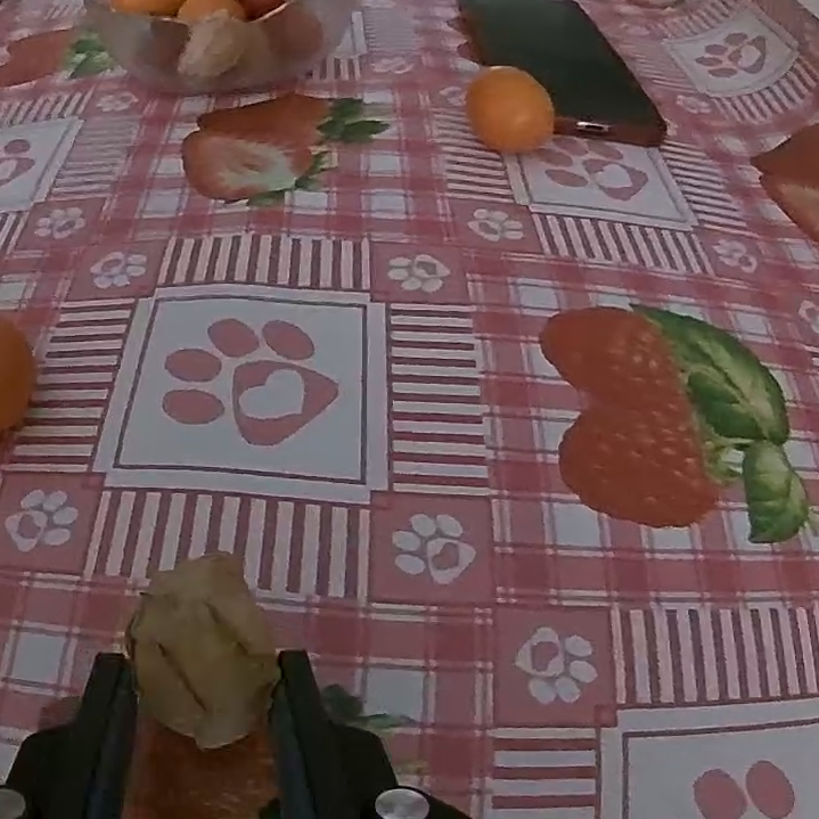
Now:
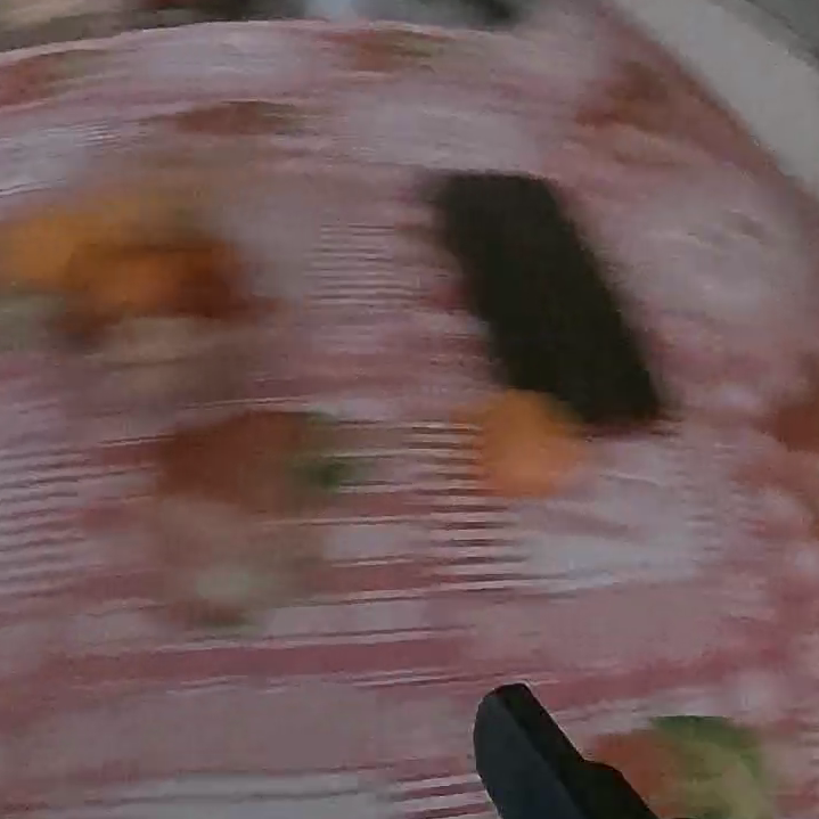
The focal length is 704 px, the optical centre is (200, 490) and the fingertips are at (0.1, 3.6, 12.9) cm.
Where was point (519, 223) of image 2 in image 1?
[545, 18]
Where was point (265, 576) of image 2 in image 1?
[287, 175]
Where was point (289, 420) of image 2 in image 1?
[323, 101]
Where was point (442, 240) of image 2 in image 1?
[478, 24]
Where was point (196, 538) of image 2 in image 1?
[233, 156]
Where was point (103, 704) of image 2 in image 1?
[136, 246]
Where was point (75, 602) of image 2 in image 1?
[127, 193]
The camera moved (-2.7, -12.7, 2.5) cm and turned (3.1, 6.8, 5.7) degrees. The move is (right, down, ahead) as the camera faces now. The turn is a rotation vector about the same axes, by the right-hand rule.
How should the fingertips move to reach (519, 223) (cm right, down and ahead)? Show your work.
In image 1: (545, 18)
Lens distortion: too large to triangulate
Depth by eye ~ 28.5 cm
Right of the camera ~ 14.8 cm
Down from the camera ~ -12.4 cm
Offset = (right, down, depth) - fingertips = (14.8, -12.4, 28.5) - (0.1, 3.6, 12.9) = (14.7, -16.0, 15.6) cm
Between the fingers? no
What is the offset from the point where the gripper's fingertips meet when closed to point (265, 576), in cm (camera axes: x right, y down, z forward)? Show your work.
In image 1: (287, 175)
Lens distortion: too large to triangulate
Depth by eye ~ 21.6 cm
Right of the camera = (x - centre x) * depth / focal length = (265 - 200) * 21.6 / 704 = 2.0 cm
Down from the camera = (y - centre y) * depth / focal length = (576 - 490) * 21.6 / 704 = 2.6 cm
Offset = (right, down, depth) - fingertips = (2.0, 2.6, 21.6) - (0.1, 3.6, 12.9) = (1.9, -1.0, 8.7) cm
Between the fingers? no
